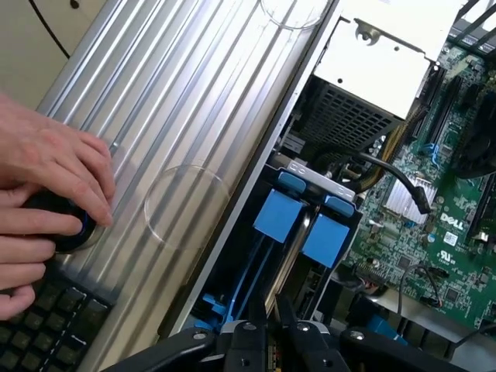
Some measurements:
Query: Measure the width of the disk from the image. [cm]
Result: 2.1 cm.
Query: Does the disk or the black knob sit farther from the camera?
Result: The black knob.
